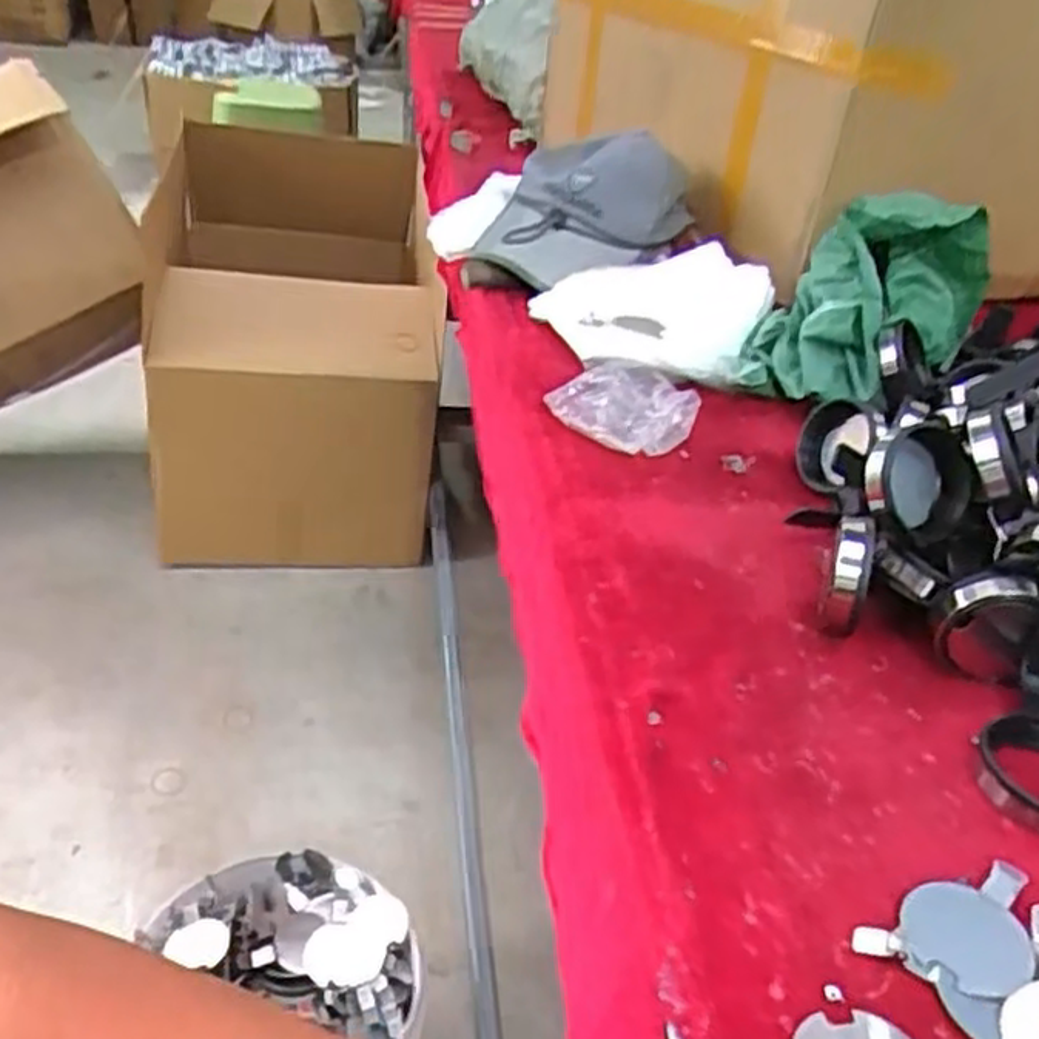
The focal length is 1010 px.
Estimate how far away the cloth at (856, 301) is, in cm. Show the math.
Opposite edges: (939, 198), (796, 401)
Real size ≈ 22.2 cm
Size in pixels = √((939 - 796)² + (401 - 198)²) = 248 px
Distance = focal length × real size / size in pixels = 1010 × 22.2 / 248 = 90.4 cm
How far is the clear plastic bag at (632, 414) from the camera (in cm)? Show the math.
Opposite edges: (569, 380), (688, 437)
Real size ≈ 10.3 cm
Size in pixels = √((688 - 569)² + (437 - 380)²) = 132 px
Distance = focal length × real size / size in pixels = 1010 × 10.3 / 132 = 78.8 cm
